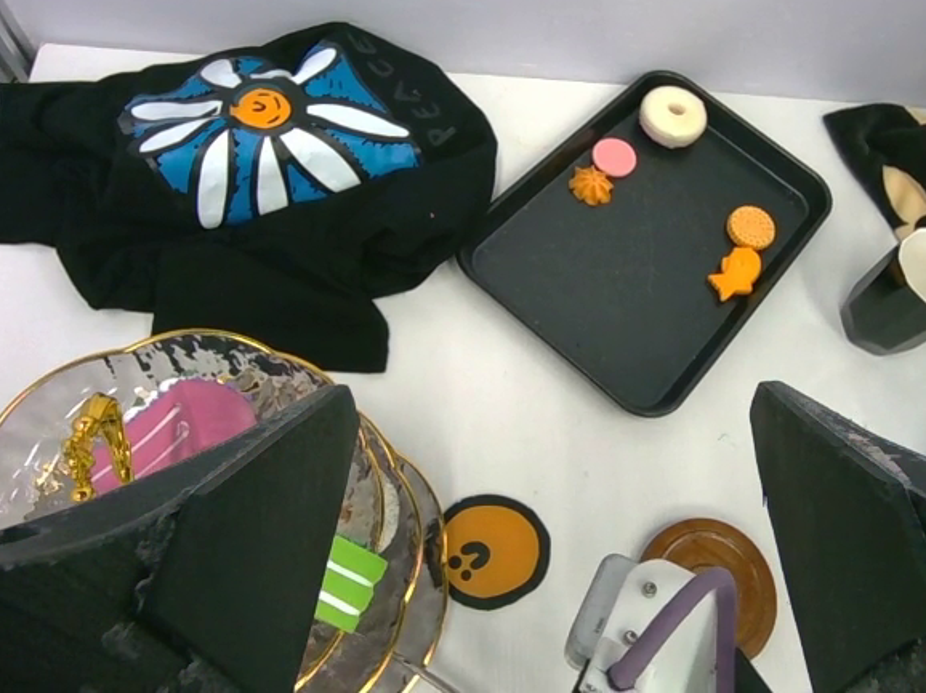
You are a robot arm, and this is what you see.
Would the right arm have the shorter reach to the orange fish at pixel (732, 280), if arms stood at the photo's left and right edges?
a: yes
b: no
a
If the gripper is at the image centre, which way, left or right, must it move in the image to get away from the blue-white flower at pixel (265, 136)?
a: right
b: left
a
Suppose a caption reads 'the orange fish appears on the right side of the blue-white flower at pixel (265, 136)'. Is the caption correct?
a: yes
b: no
a
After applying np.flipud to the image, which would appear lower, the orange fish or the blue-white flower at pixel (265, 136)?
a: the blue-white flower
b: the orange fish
a
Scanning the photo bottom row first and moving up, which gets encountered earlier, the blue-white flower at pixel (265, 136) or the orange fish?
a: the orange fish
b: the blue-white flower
a
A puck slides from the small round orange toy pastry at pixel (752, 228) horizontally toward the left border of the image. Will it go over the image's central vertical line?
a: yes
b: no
a
